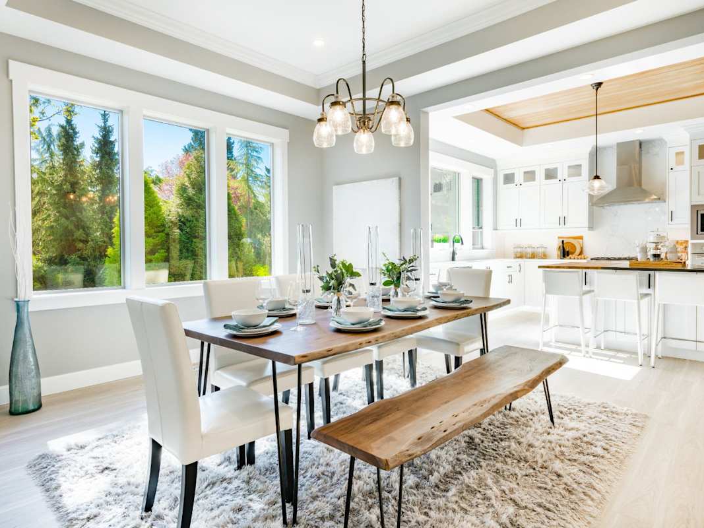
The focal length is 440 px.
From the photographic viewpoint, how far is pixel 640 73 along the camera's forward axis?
14.6 feet

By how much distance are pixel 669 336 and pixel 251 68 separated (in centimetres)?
468

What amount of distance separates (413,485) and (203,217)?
3270mm

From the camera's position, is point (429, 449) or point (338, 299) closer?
point (429, 449)

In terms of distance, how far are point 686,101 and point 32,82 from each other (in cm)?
674

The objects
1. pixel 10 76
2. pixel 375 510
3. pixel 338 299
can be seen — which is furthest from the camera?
pixel 10 76

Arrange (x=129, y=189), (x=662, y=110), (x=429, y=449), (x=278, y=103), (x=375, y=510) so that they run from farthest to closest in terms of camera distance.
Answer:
(x=662, y=110) → (x=278, y=103) → (x=129, y=189) → (x=375, y=510) → (x=429, y=449)

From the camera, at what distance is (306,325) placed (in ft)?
7.19

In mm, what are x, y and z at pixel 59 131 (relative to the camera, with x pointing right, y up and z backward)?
(-2281, 1036, -3450)

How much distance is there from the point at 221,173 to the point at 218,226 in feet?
1.71

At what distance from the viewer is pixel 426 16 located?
338 centimetres

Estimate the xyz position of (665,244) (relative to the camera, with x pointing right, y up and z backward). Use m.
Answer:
(4.24, 0.26, -5.86)

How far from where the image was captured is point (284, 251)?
16.1 feet

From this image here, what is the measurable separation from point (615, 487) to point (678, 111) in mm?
5262

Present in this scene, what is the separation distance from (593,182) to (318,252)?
3.38 metres

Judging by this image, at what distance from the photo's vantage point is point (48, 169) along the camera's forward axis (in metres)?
3.39

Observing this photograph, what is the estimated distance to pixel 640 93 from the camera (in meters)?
5.06

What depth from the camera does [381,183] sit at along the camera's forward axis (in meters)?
4.57

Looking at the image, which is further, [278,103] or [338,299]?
[278,103]

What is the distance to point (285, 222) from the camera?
4867 millimetres

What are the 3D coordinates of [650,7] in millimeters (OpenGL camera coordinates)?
(1930, 1658, -2808)

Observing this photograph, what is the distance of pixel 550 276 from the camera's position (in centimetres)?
444

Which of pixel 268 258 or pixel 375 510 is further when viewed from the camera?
pixel 268 258
